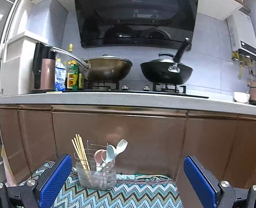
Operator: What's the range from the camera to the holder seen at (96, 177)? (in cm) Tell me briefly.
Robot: Depth: 38.3 cm.
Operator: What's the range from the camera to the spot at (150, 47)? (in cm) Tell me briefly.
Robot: Depth: 99.2 cm.
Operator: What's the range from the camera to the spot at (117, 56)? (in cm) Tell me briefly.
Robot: Depth: 101.9 cm.
